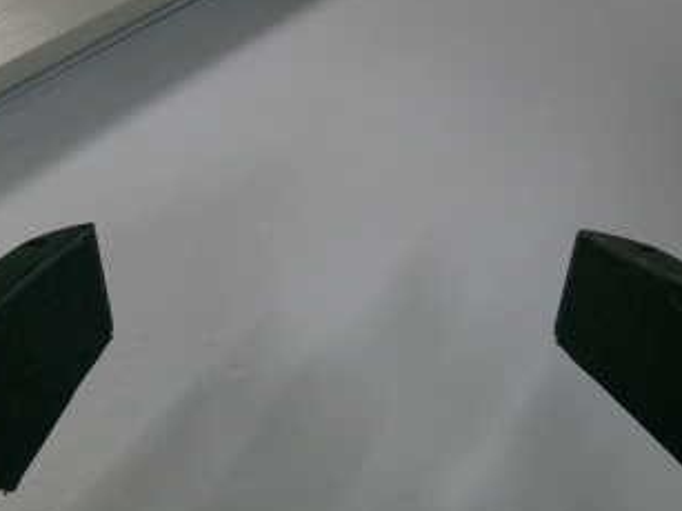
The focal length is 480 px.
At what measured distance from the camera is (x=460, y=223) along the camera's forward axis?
0.17 m

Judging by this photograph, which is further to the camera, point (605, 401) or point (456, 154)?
point (456, 154)

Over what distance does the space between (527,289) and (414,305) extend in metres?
0.04

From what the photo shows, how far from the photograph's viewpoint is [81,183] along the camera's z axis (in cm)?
16.2

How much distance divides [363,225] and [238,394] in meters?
0.07

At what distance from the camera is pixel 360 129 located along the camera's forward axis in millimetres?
188

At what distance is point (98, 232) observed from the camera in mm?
152

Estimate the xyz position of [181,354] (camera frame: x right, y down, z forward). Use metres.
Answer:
(-0.046, 0.028, 0.134)

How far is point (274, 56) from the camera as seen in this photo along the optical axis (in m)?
0.21

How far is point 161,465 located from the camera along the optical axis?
0.12 meters

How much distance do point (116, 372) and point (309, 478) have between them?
60 millimetres

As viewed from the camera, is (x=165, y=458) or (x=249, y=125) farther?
(x=249, y=125)

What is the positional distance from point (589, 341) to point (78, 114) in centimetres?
18.5

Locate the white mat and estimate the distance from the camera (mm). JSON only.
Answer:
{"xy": [329, 158], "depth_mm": 178}

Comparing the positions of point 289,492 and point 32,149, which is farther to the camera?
point 32,149

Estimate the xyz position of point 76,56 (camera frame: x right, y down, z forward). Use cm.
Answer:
(-10.9, -8.2, 18.9)

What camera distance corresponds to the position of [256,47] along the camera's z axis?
209mm

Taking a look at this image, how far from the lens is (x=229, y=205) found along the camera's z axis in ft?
0.54
